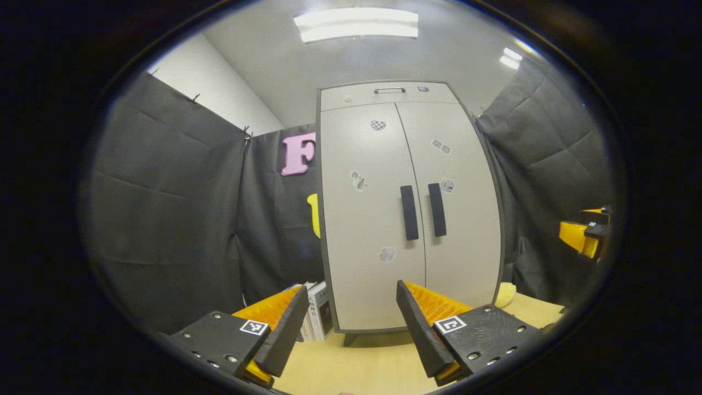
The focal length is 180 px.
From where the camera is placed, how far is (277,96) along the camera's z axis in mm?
2254

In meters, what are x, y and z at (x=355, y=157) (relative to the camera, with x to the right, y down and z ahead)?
(0.017, -0.144, 0.496)

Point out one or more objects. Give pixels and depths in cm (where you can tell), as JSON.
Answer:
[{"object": "tall pale grey shoe cabinet", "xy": [406, 208], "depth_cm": 40.7}, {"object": "yellow plush ball", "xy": [503, 294]}]

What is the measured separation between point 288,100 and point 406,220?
306.2 cm

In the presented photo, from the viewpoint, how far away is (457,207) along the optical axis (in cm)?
41.6

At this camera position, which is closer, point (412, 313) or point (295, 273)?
point (412, 313)

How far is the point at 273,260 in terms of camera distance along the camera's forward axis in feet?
3.141

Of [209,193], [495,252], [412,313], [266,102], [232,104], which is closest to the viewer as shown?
[412,313]

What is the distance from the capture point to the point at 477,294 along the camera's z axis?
35.0 centimetres

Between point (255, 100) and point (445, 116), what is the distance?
276.6cm

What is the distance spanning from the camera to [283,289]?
926 millimetres

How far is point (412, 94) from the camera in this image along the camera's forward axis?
517mm

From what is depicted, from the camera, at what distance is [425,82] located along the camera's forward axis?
52.0 cm

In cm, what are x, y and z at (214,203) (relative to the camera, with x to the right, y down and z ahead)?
(-84.6, 1.9, 86.0)

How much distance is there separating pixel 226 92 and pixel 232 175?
1.586 metres

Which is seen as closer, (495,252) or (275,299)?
(275,299)

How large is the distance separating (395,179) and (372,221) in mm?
146

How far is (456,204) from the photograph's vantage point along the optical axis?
0.418 meters
